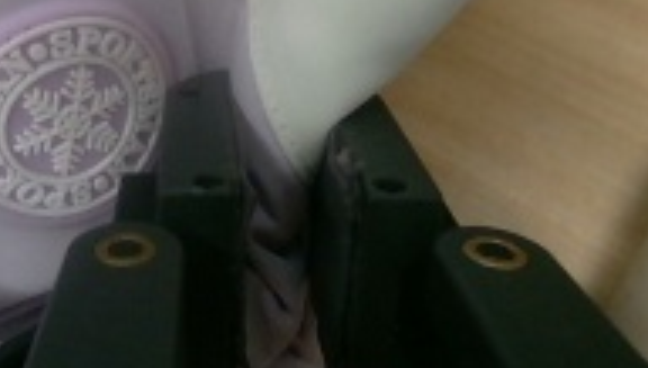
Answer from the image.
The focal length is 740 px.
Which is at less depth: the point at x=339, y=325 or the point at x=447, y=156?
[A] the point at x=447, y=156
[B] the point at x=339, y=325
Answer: B
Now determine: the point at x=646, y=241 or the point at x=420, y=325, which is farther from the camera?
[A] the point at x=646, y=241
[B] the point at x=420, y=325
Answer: A
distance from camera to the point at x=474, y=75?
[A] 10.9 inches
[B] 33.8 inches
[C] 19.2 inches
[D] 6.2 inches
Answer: D
